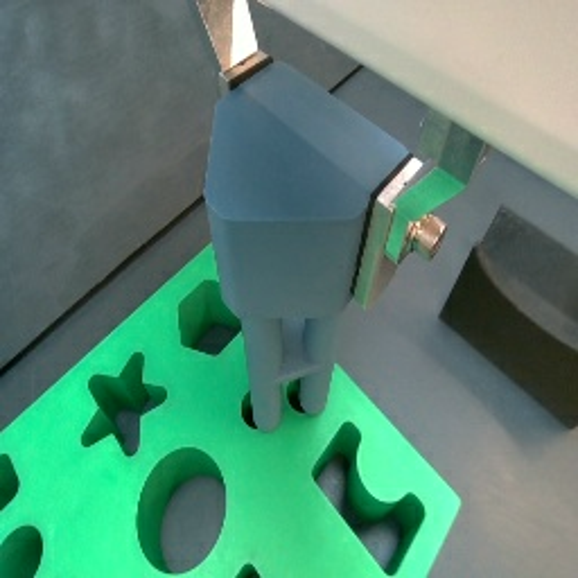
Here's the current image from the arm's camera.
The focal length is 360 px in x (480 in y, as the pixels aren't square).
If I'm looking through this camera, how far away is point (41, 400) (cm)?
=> 23.8 cm
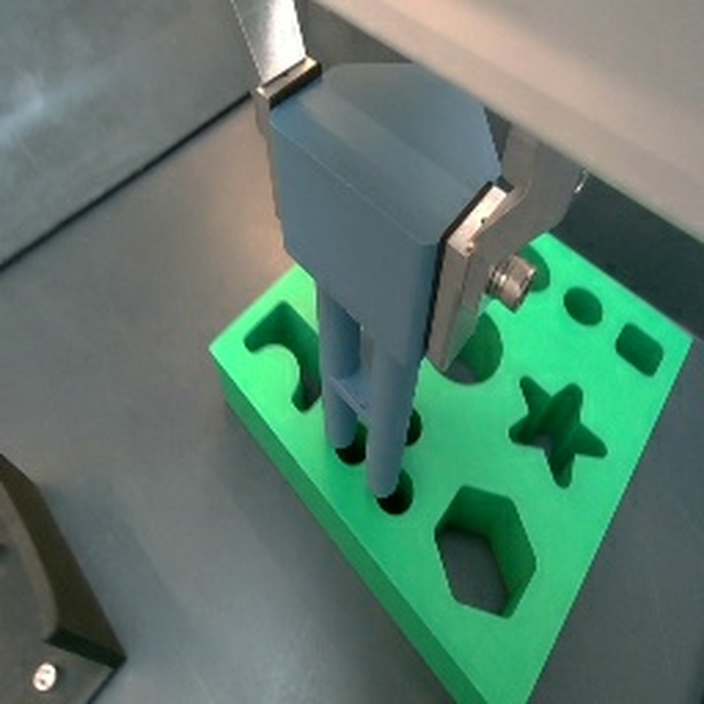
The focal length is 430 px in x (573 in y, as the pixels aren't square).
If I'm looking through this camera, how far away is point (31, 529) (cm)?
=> 22.4 cm
